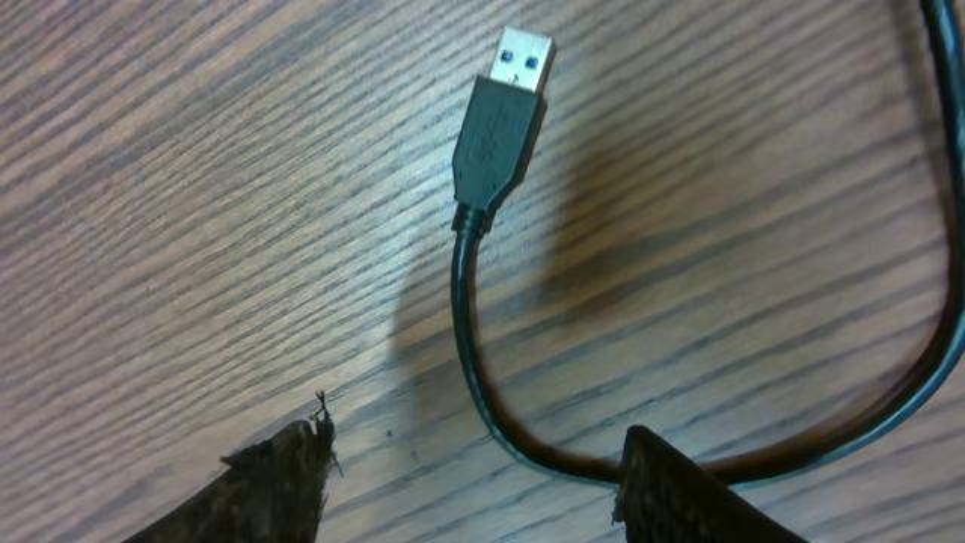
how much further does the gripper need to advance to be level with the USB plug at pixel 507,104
around 4.5 centimeters
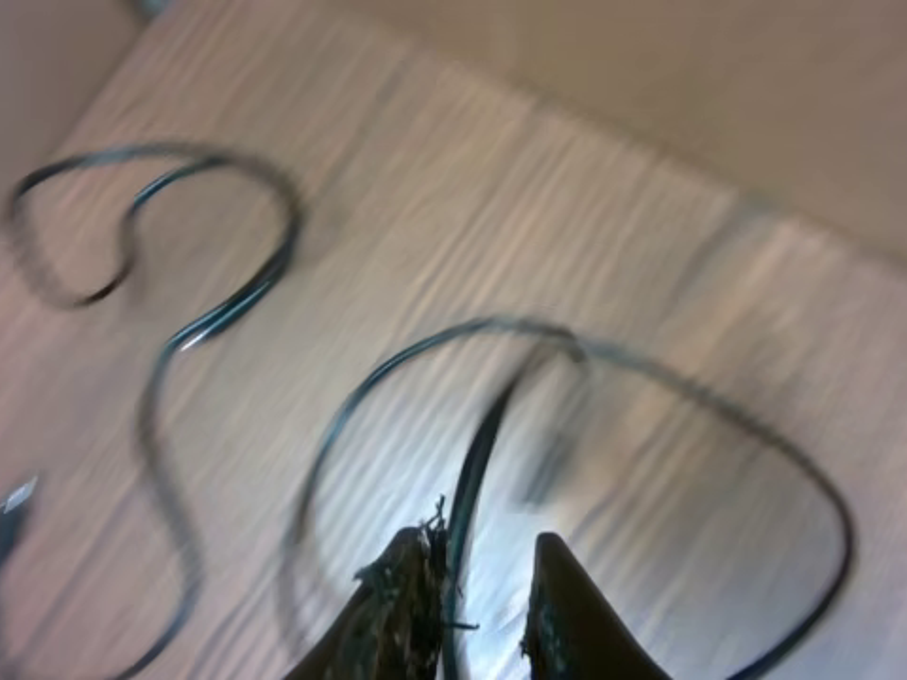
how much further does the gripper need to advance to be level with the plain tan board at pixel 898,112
around 16.6 centimeters
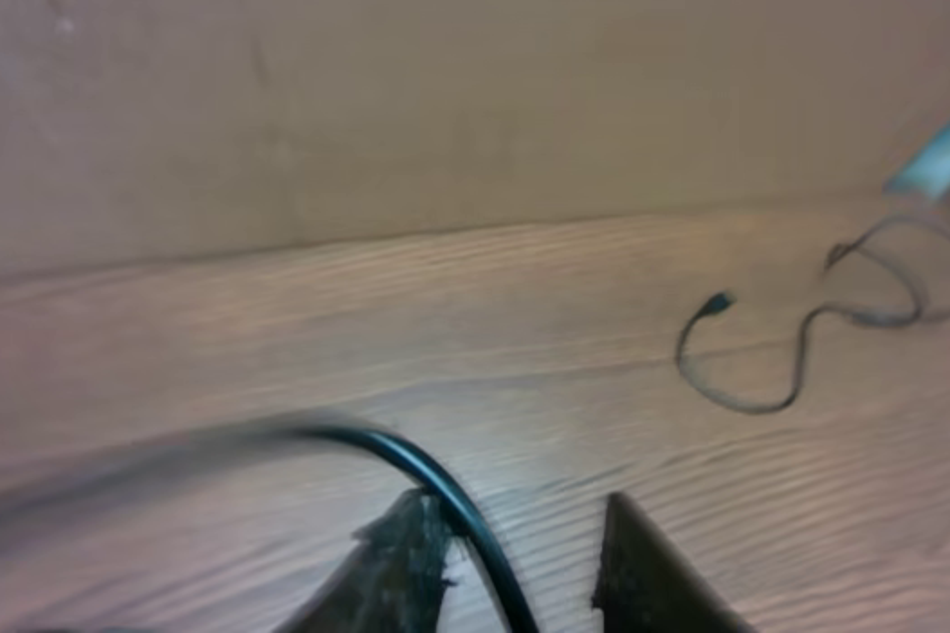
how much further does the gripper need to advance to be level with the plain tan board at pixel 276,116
around 36.6 centimeters
